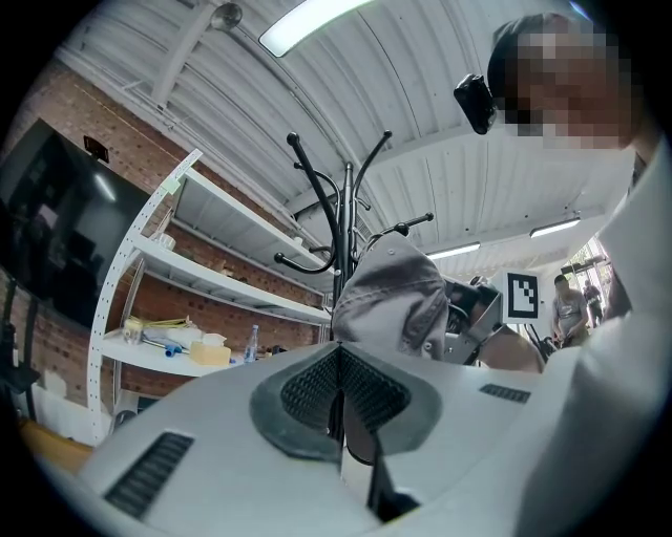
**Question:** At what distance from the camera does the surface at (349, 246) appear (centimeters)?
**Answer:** The camera is 29.9 cm from the surface at (349, 246).

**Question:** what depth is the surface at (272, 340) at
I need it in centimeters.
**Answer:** Estimated at 144.8 cm.

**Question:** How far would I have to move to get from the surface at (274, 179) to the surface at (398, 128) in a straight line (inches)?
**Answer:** The distance is about 57.5 in.

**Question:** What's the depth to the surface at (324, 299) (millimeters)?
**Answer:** Roughly 2154 mm.

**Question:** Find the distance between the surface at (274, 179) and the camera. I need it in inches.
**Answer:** Estimated at 67.8 in.

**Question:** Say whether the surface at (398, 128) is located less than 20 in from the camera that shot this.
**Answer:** no

